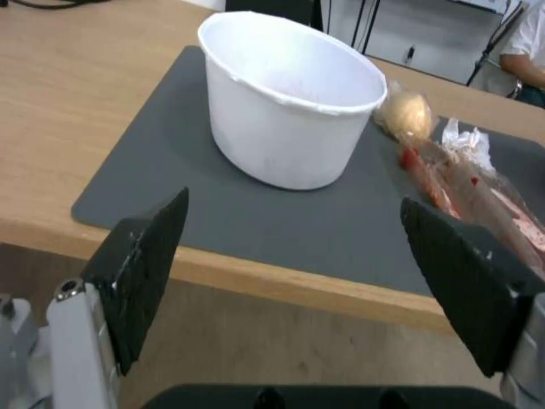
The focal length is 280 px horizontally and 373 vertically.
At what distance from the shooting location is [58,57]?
0.42 m

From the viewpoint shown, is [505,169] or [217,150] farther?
[505,169]

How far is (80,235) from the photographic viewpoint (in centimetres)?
23.5

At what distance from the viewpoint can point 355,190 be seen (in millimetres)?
349

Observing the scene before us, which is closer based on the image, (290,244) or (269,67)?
(290,244)

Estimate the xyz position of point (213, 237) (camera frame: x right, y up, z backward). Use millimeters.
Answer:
(-55, -22, -259)

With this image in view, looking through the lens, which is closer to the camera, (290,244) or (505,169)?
(290,244)

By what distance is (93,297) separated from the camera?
0.236ft

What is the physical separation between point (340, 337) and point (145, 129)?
99.1 cm

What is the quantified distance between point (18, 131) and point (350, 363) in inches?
42.06

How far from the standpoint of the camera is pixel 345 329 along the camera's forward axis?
1131 millimetres

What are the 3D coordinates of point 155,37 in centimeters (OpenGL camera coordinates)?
(-23.1, 24.9, -54.2)

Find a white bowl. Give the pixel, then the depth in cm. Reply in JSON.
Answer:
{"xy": [290, 108], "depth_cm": 26.1}

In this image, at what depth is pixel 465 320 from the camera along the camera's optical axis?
0.293ft

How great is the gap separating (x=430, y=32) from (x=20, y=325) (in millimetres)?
3501

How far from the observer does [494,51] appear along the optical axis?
6.091ft

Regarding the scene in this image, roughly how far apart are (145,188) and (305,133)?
0.17 metres

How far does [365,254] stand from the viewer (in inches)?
11.20

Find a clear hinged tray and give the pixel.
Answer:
(482, 198)

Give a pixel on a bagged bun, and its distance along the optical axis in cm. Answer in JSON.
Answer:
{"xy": [407, 114], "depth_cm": 44.7}
